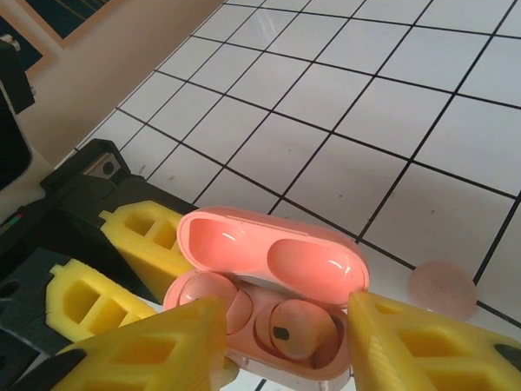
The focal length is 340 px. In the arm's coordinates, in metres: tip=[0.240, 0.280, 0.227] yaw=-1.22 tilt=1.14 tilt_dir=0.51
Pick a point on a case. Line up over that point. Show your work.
Case: pixel (273, 252)
Spot straight below the gripper: (285, 313)
Offset right in the picture ~ -0.002 m
Offset up in the picture ~ 0.016 m
Picture right, in the arm's axes = (cos(yaw), sin(yaw)) = (cos(-1.22), sin(-1.22)) = (0.344, -0.939)
Picture up, in the arm's axes = (-sin(yaw), cos(yaw)) = (0.939, 0.344)
Move = offset right * picture right + offset up * picture up = -0.002 * (0.344, -0.939) + 0.016 * (0.939, 0.344) = (0.014, 0.007) m
Goal = tip + move = (0.240, 0.280) + (0.014, 0.007) = (0.254, 0.287) m
Distance to move = sqrt(0.014**2 + 0.007**2) = 0.016 m
Lined up already (within 0.02 m)? 0.016 < 0.02, so yes
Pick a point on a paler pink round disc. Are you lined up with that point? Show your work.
Paler pink round disc: pixel (443, 289)
Spot straight below the gripper: (285, 313)
Offset right in the picture ~ 0.064 m
Offset up in the picture ~ 0.071 m
Picture right, in the arm's axes = (cos(yaw), sin(yaw)) = (cos(-1.22), sin(-1.22)) = (0.344, -0.939)
Picture up, in the arm's axes = (-sin(yaw), cos(yaw)) = (0.939, 0.344)
Move = offset right * picture right + offset up * picture up = 0.064 * (0.344, -0.939) + 0.071 * (0.939, 0.344) = (0.089, -0.036) m
Goal = tip + move = (0.240, 0.280) + (0.089, -0.036) = (0.329, 0.244) m
Distance to move = sqrt(0.089**2 + (-0.036)**2) = 0.096 m
Lined up (within 0.02 m)? 0.096 >= 0.02, so no
